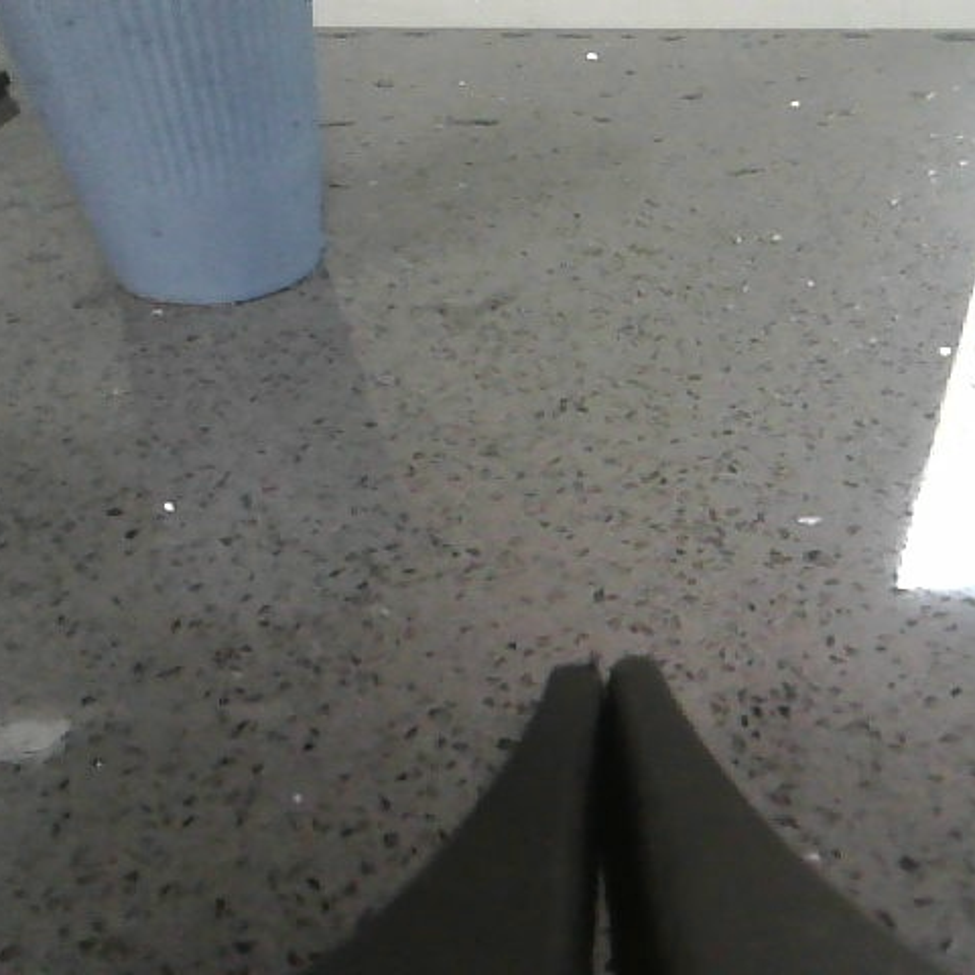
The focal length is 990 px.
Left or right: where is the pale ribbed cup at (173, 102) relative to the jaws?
Left.

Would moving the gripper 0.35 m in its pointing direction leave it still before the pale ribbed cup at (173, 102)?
No.

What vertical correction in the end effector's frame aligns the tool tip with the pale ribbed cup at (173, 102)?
Up: 0.068 m.

